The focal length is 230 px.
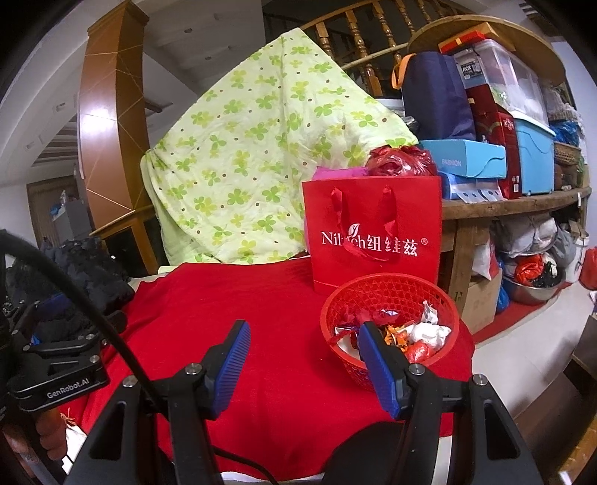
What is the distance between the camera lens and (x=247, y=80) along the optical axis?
1016 millimetres

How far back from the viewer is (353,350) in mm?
371

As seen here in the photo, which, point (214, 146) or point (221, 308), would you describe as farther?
point (214, 146)

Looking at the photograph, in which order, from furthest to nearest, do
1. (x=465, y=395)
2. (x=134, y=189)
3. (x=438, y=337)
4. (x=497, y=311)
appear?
1. (x=134, y=189)
2. (x=497, y=311)
3. (x=438, y=337)
4. (x=465, y=395)

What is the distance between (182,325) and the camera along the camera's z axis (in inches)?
27.14

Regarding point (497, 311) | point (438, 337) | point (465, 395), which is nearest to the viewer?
point (465, 395)

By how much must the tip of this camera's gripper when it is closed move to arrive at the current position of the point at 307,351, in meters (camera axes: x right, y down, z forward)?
(0.011, 0.165, 0.367)

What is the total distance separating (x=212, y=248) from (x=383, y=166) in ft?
3.027

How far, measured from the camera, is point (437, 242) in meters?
0.421

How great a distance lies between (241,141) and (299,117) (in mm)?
398

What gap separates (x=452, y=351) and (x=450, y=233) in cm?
35.2

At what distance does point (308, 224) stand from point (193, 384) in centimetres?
58.5

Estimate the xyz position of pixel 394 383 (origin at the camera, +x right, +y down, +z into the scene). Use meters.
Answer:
(0.036, 0.048, 0.076)

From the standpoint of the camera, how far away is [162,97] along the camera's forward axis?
253.9 centimetres

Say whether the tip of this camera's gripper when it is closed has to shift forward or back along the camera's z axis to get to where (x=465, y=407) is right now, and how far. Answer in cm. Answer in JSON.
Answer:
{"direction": "back", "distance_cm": 6.9}

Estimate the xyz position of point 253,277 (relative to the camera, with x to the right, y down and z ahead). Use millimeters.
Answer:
(-202, 60, 924)

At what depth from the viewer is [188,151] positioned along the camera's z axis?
112.3cm

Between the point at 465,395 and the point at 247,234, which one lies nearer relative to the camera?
the point at 465,395

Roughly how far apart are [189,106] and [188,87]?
0.524 meters

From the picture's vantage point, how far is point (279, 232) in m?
1.189

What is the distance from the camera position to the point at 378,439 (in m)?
0.267

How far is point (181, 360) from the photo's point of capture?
0.522m

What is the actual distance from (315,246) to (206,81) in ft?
13.834

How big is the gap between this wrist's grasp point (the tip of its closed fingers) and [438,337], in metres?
0.283

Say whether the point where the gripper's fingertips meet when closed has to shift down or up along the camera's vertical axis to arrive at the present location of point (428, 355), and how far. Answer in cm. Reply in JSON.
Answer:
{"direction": "down", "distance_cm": 10.6}

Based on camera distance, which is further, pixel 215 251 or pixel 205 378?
pixel 215 251

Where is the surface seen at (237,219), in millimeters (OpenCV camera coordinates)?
(-359, -236, 1220)
